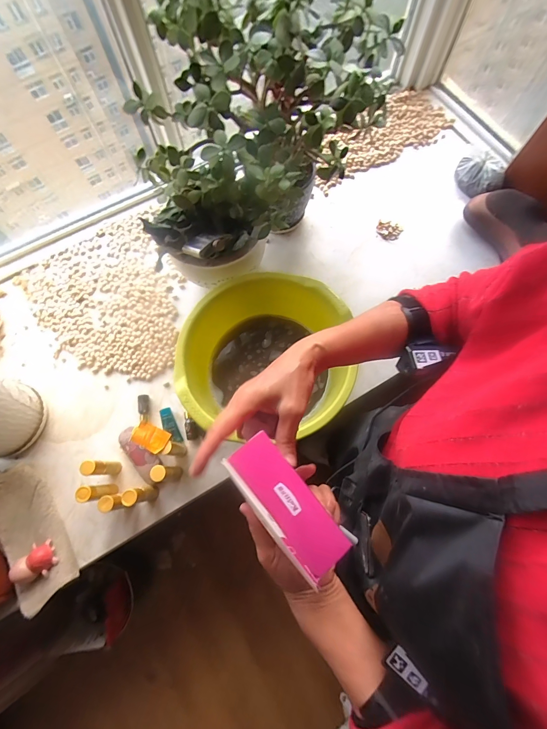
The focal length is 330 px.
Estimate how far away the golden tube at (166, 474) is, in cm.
73.4
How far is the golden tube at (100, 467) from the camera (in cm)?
74.1
